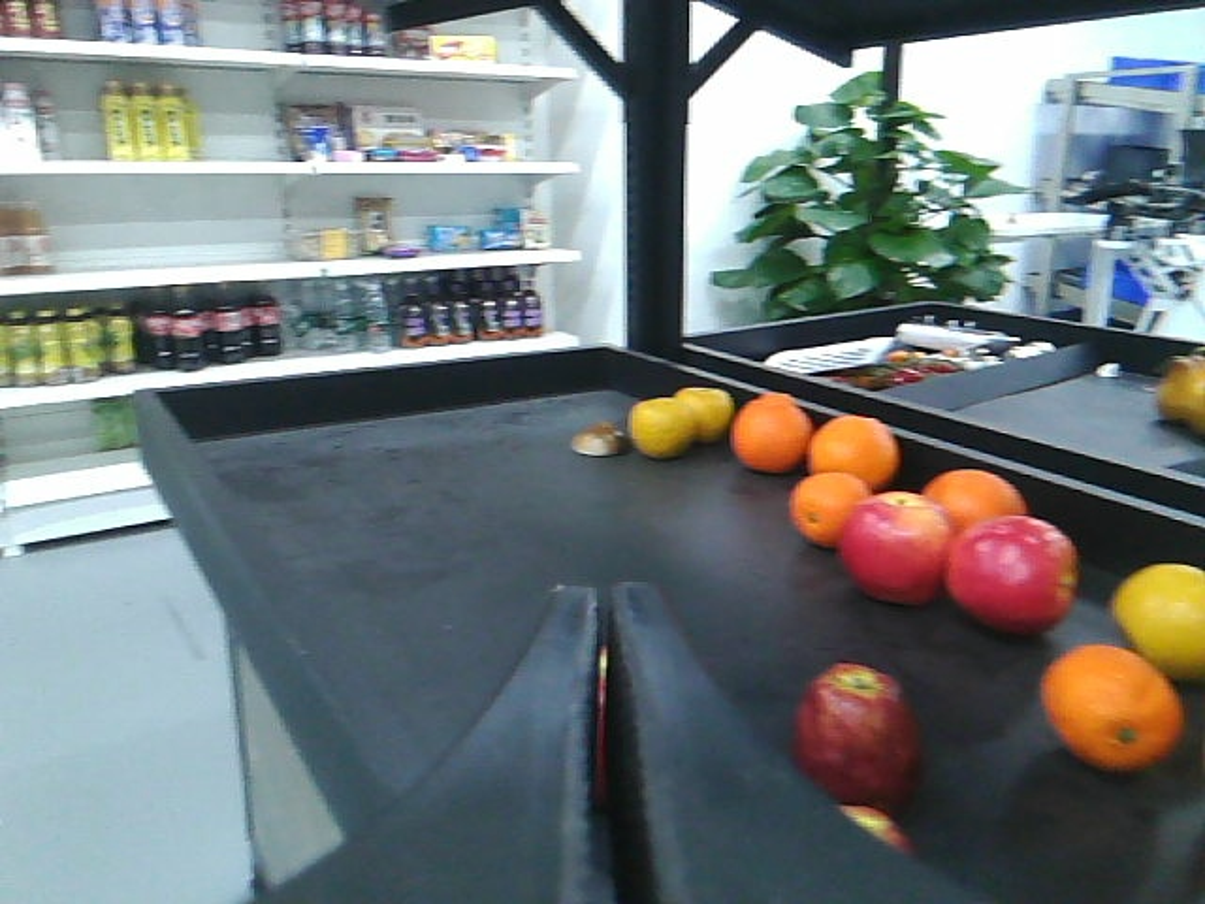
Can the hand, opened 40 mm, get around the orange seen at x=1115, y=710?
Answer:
no
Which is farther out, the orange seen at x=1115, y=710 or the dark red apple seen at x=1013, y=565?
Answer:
The dark red apple, I'd say.
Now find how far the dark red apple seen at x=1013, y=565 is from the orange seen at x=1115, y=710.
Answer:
Straight line: 0.162 m.
